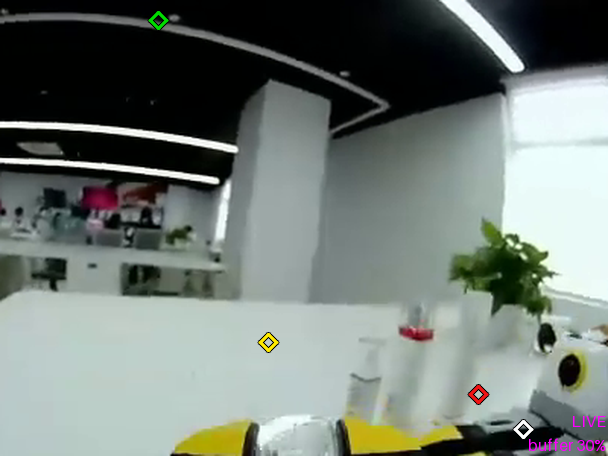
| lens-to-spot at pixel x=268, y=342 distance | 2.1ft |
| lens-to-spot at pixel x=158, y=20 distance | 6.2ft |
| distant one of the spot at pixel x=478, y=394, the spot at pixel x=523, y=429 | the spot at pixel x=478, y=394 |
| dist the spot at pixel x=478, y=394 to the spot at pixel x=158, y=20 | 9.0ft |
